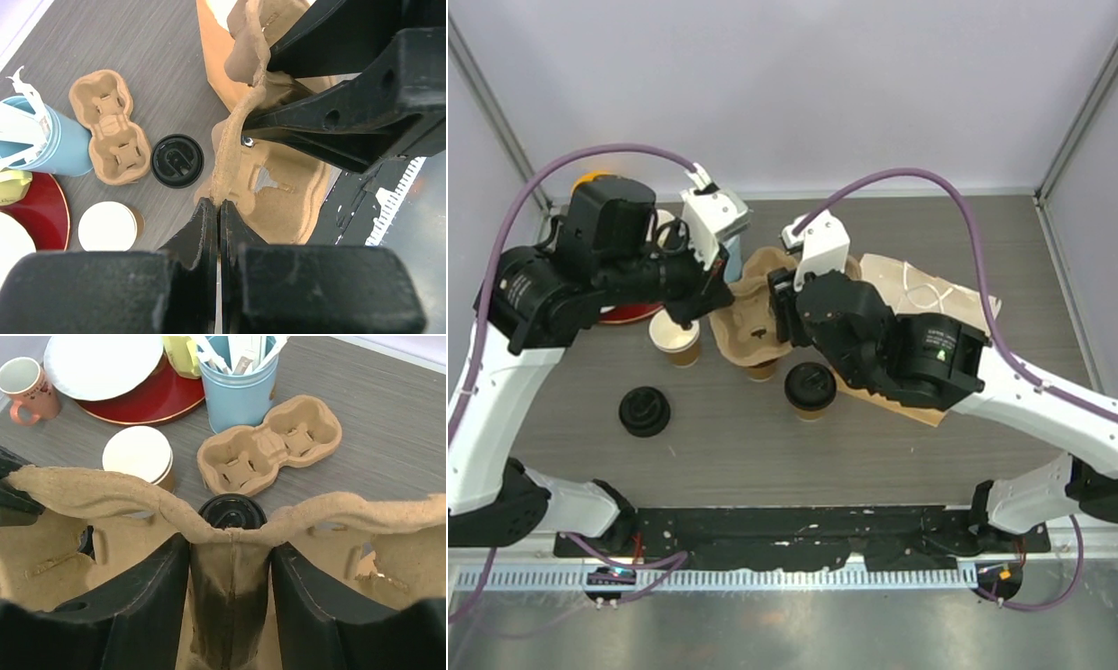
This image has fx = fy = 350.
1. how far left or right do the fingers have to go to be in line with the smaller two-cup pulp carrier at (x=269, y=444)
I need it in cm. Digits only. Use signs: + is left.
-4.9
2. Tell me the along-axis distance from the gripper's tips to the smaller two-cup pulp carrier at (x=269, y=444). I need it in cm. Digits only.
31.2
